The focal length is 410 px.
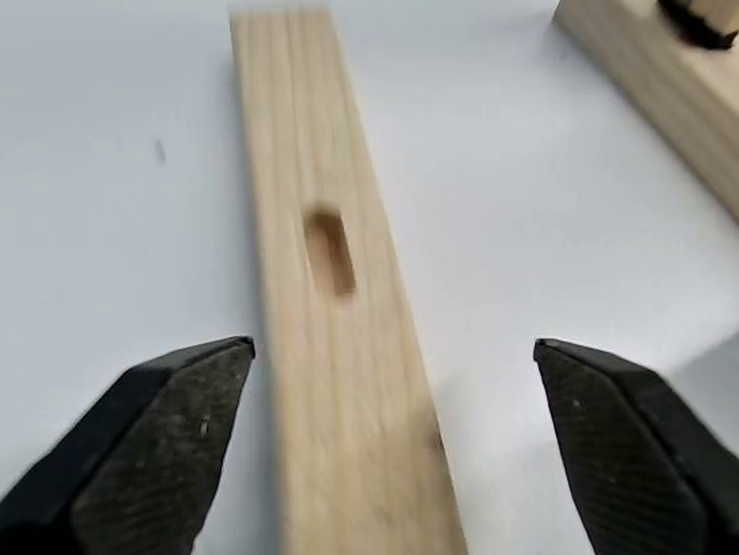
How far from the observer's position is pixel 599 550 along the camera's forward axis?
0.218 ft

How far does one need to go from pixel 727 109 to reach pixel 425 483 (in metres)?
0.198

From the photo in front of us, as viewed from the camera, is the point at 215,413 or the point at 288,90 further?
the point at 288,90

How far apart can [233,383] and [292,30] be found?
5.85 inches

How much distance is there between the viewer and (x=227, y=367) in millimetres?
85

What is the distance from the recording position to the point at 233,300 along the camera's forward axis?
13.3cm

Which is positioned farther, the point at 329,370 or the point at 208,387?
the point at 329,370

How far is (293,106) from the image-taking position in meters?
0.154

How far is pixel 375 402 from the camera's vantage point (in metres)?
0.104

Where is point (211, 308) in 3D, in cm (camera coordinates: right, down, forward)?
(-5.0, 1.0, 12.9)

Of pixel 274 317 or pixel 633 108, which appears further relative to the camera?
pixel 633 108

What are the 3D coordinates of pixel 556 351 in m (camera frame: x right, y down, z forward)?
(0.041, 0.016, 0.086)

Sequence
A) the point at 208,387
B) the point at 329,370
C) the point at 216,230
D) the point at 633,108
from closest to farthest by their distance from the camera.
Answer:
the point at 208,387 → the point at 329,370 → the point at 216,230 → the point at 633,108

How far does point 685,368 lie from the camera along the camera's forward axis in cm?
13.5

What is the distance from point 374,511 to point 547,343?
0.182 feet

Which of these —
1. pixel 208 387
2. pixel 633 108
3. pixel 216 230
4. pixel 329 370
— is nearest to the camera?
pixel 208 387

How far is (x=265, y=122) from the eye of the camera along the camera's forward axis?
0.149 m

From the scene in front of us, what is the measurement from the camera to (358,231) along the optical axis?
0.426ft

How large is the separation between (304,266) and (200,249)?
1.62 inches

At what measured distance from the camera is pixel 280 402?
0.102m

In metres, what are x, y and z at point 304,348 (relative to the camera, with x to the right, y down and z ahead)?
(-0.018, 0.020, 0.110)

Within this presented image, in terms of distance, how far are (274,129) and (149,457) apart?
118 millimetres
